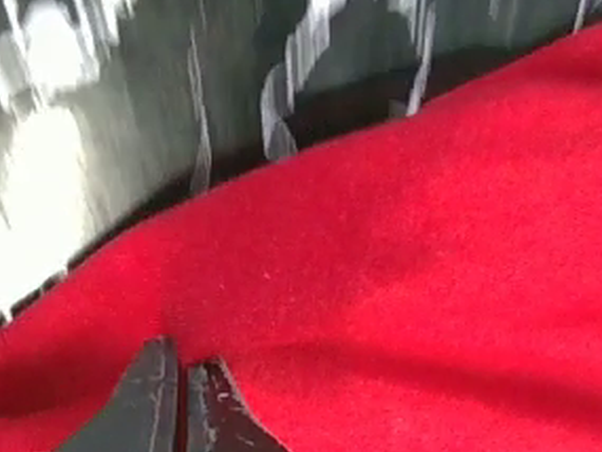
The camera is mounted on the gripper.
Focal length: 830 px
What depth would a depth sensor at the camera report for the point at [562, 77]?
Around 16.9 centimeters.

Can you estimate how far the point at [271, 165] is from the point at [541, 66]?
Around 5.6 centimeters.

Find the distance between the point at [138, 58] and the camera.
Around 16.8 centimeters.

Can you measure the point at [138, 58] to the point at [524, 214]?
Around 8.3 centimeters.

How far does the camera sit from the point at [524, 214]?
Around 16.9 centimeters.

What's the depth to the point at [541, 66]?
Around 16.9 centimeters.

